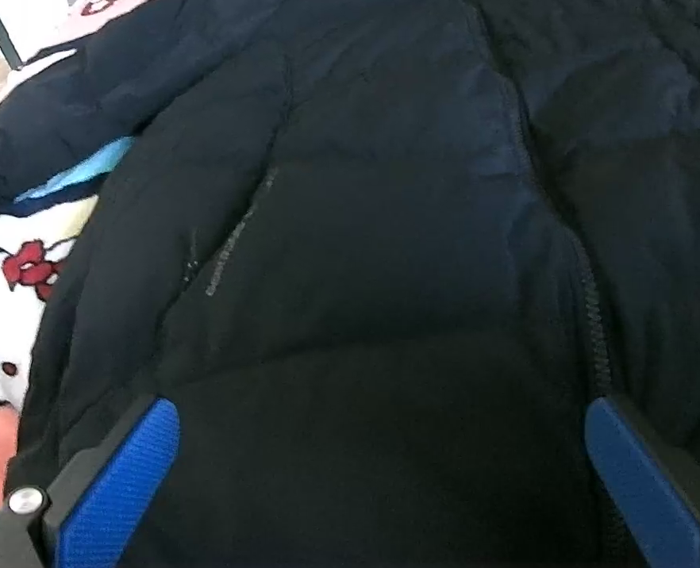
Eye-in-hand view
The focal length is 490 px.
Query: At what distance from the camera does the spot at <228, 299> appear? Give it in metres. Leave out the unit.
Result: 0.192
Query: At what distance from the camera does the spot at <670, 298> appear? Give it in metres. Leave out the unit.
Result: 0.160
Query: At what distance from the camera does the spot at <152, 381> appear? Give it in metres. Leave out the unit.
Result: 0.182
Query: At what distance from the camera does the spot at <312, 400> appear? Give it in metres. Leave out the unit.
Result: 0.164
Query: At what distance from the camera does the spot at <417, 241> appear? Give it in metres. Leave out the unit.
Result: 0.195
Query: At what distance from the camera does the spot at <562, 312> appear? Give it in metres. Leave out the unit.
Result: 0.172
